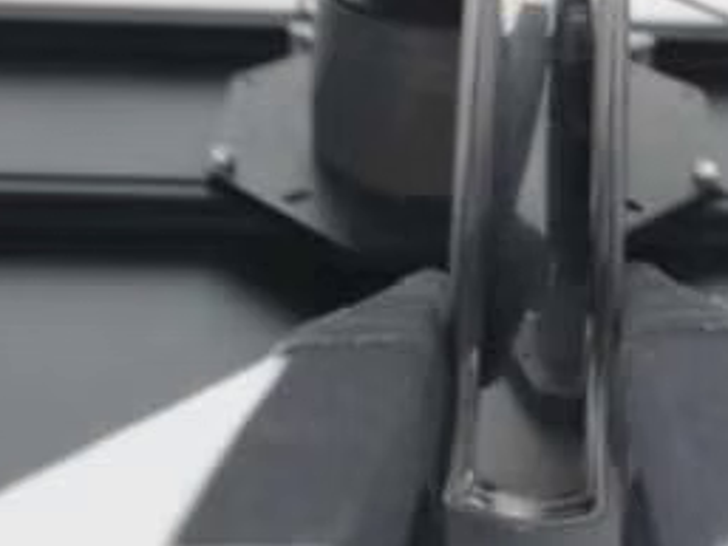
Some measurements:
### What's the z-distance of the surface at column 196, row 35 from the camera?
It's about 33.0 inches away.

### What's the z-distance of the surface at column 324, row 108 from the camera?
It's about 27.5 inches away.

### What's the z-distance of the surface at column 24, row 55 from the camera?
It's about 33.1 inches away.

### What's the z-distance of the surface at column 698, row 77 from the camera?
It's about 31.9 inches away.

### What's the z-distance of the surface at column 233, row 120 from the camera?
It's about 29.0 inches away.

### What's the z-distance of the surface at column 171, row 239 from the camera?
It's about 27.5 inches away.

